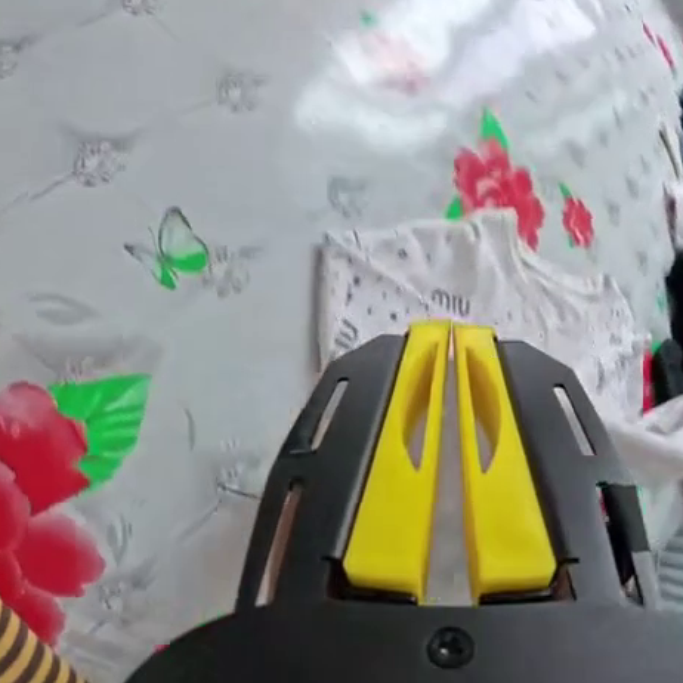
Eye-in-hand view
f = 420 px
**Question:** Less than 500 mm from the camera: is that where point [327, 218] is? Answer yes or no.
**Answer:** yes

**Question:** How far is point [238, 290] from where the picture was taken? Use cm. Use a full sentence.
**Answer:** Relative to the camera, point [238, 290] sits at a depth of 26.4 cm.

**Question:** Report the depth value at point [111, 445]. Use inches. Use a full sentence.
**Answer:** Seen from the camera, point [111, 445] lies at a depth of 8.8 in.

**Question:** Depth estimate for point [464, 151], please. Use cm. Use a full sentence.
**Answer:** The camera sees point [464, 151] at a depth of 36.1 cm.

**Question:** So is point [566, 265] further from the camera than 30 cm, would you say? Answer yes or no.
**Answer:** yes

